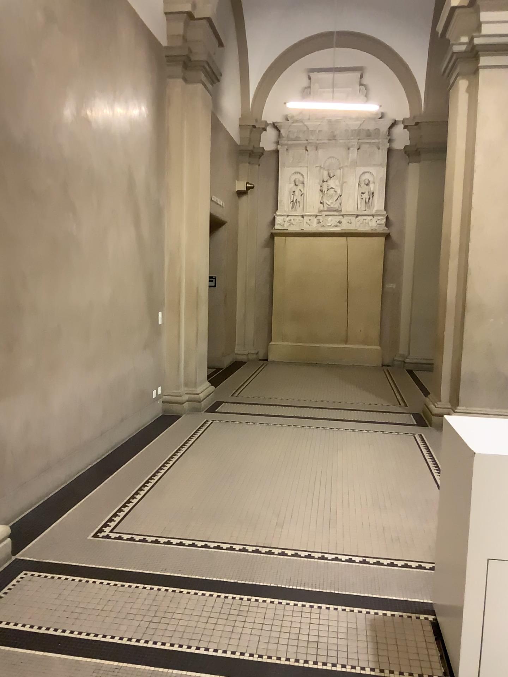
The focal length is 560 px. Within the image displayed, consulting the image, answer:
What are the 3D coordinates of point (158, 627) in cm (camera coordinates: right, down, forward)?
(-44, 137, 261)

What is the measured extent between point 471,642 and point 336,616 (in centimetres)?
67

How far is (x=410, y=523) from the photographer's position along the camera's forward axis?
3.77 m

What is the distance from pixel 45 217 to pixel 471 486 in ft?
10.5

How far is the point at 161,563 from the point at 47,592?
0.62 m

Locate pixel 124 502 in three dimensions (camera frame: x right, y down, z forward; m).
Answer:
(-0.91, 1.22, 4.01)

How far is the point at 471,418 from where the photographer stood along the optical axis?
8.27ft

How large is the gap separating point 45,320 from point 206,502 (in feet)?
5.71

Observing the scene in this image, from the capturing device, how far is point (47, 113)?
3.94m

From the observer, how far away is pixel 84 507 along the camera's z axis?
3.89 meters

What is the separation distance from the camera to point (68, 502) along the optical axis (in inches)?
156

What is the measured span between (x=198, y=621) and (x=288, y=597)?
0.48 metres

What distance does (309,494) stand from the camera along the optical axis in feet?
13.9

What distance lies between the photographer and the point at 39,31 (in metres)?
3.81

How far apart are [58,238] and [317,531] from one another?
2.75 meters

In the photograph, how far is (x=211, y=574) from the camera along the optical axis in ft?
10.1

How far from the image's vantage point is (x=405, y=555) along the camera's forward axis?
3.33 metres

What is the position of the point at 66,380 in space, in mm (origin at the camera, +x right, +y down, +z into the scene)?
(-1440, 384, 4344)
